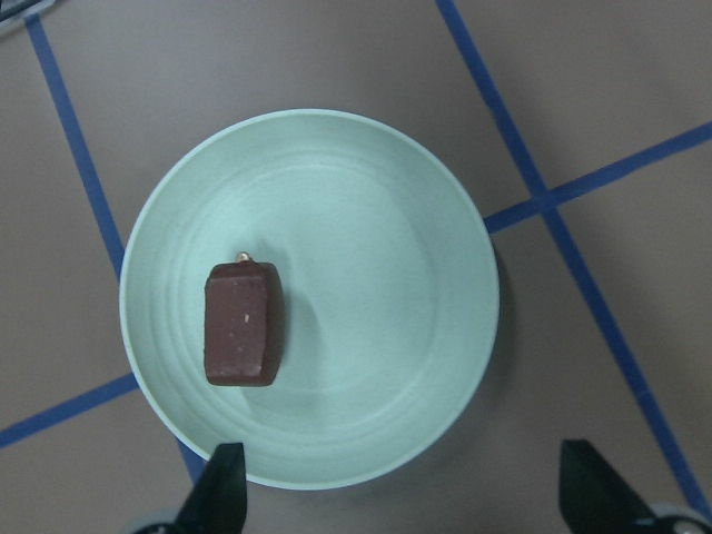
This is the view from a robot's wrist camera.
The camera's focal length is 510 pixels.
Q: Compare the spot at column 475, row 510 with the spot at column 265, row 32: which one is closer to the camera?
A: spot at column 475, row 510
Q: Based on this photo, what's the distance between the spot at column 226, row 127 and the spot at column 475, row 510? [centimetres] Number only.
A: 25.9
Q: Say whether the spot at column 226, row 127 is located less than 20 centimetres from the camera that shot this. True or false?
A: False.
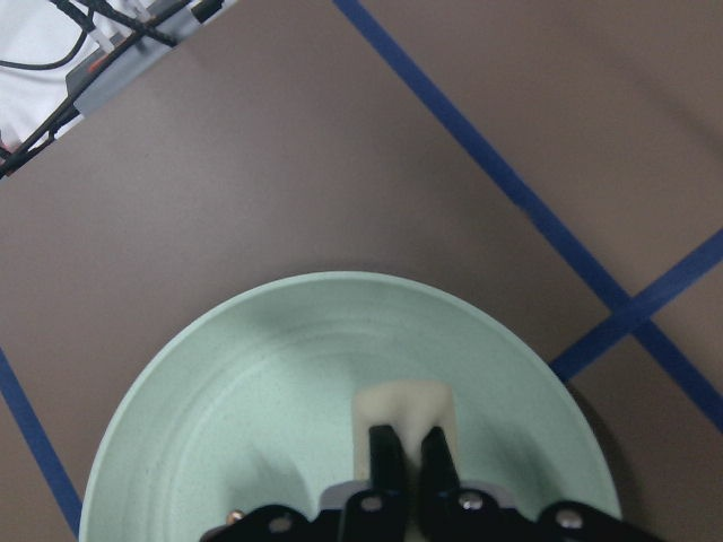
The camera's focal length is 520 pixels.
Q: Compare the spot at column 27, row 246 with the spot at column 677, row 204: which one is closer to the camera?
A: spot at column 677, row 204
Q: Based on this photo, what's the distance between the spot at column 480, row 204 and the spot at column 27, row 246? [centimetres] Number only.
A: 22.2
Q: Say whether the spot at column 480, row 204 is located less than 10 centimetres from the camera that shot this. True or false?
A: False.
